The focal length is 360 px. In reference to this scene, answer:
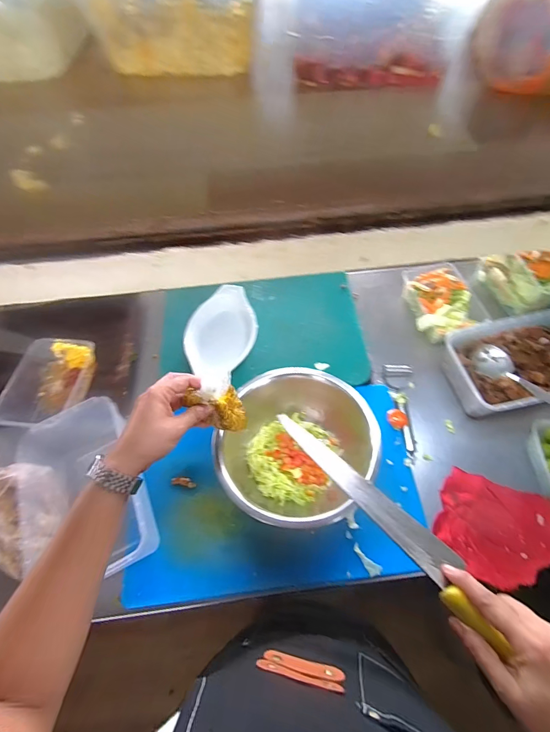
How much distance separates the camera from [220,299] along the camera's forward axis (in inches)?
28.24

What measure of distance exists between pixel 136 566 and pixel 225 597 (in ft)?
0.446

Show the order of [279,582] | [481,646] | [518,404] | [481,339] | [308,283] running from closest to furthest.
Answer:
[481,646] → [279,582] → [518,404] → [481,339] → [308,283]

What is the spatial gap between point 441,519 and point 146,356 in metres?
0.609

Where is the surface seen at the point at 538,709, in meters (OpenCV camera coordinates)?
(0.197, 0.257, 0.257)

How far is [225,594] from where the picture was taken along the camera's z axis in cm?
50.4

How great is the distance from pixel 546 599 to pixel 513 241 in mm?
1321

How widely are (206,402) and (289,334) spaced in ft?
1.075

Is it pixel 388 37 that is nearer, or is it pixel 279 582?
pixel 388 37

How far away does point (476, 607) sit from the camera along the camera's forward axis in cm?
30.9

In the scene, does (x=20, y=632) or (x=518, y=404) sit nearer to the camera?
(x=20, y=632)

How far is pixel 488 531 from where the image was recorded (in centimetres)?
52.4

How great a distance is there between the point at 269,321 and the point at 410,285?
303 mm

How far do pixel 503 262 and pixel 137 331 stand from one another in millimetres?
763

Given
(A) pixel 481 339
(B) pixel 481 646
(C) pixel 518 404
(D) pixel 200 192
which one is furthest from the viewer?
(A) pixel 481 339

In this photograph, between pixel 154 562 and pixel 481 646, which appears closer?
pixel 481 646

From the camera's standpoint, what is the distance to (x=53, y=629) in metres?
0.311

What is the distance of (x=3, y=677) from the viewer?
28.7 cm

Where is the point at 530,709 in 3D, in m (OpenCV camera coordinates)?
(0.194, 0.260, 0.261)

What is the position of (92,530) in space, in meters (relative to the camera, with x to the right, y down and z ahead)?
(-0.171, 0.155, 0.343)

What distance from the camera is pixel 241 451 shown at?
0.568 meters

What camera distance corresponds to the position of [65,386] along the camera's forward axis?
665 mm

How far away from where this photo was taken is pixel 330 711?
22.5 cm
